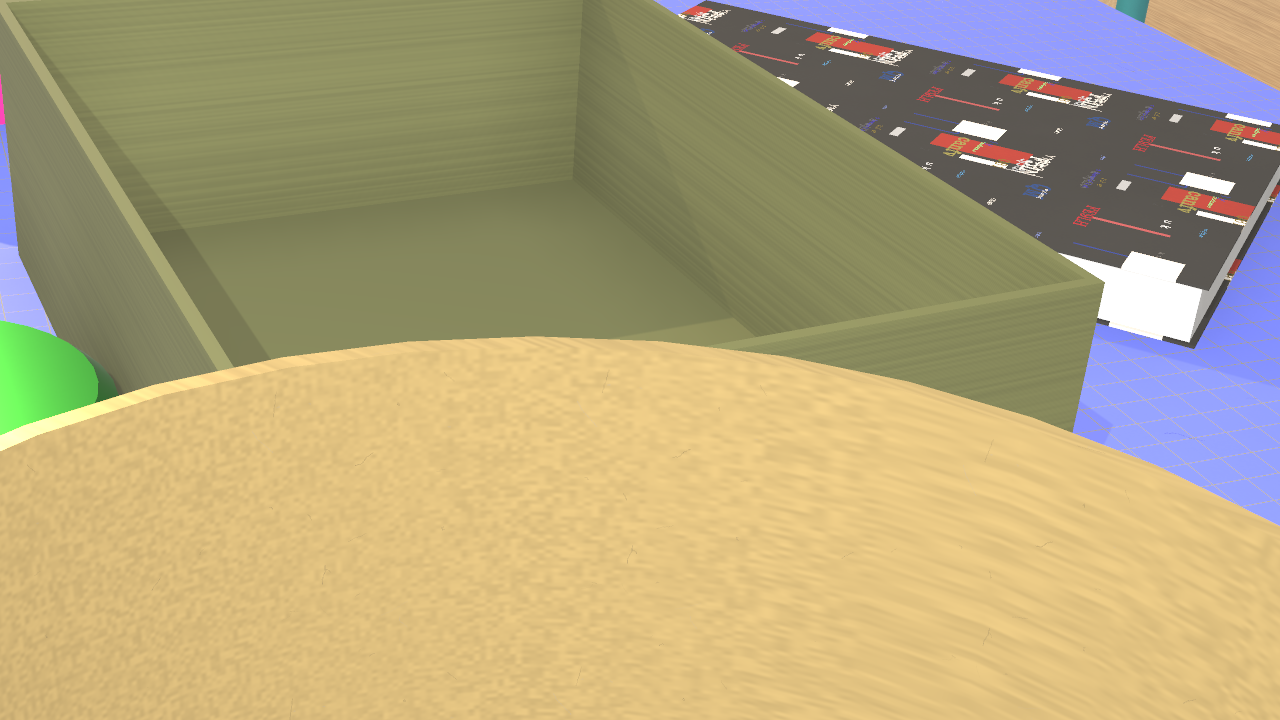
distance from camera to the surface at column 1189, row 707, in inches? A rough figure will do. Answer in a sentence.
In this image, the depth of the surface at column 1189, row 707 is roughly 9 inches.
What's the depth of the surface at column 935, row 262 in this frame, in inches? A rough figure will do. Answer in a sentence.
The distance from the camera to the surface at column 935, row 262 comes out to 16 inches.
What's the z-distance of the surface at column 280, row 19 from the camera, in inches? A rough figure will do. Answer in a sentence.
The distance from the camera to the surface at column 280, row 19 is 20 inches.
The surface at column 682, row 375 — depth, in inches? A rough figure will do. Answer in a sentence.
Relative to the camera, the surface at column 682, row 375 sits at a depth of 10 inches.
